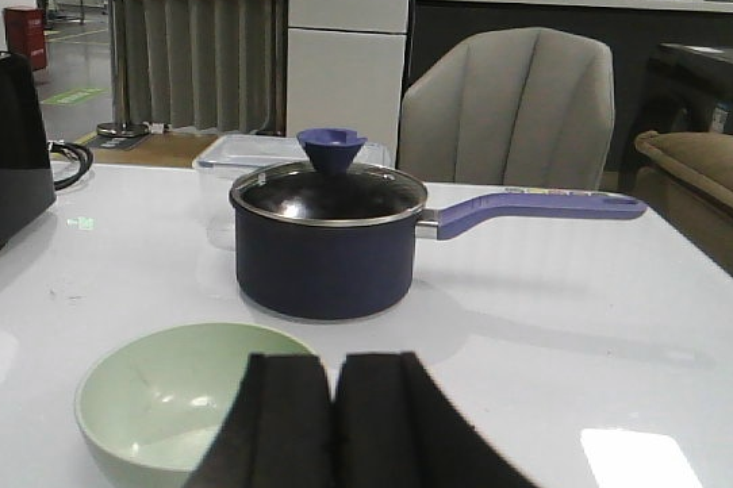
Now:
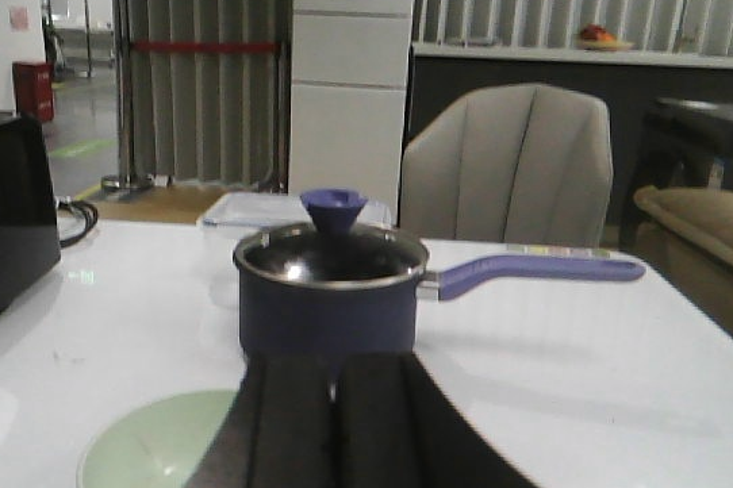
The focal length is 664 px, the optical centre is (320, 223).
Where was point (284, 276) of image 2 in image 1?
[281, 214]
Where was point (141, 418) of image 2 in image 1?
[138, 350]
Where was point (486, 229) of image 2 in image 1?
[485, 172]
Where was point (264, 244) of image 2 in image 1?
[260, 183]
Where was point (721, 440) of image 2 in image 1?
[716, 372]
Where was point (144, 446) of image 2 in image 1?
[142, 377]
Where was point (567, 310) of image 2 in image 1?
[565, 249]
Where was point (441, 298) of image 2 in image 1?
[440, 236]
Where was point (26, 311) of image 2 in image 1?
[22, 251]
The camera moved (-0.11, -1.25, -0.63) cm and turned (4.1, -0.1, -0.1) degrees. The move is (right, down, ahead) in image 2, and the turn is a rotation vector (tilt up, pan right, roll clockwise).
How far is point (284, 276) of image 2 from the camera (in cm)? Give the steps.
Same point in image 1: (281, 214)
Lens distortion: small
With the camera's turn undone = (281, 214) rotated by (-4.1, 0.1, 0.1) degrees = (282, 261)
Disparity in y = 261 - 276 = -15 px
Pixels from centre = 261 - 223 = 38 px
Depth = (focal length × move down - pixels from centre × move ahead) / disparity = (664 × (-1.25) - 38 × (-0.63)) / (-15) = (-830 - (-23.94)) / (-15) = -806.06 / (-15) = 53.7 cm
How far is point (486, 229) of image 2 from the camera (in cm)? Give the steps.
Same point in image 1: (485, 172)
Lens distortion: small
With the camera's turn undone = (485, 172) rotated by (-4.1, 0.1, 0.1) degrees = (486, 220)
Disparity in y = 220 - 229 = -9 px, too small to triangulate
Depth by eye ≈ 163.1 cm
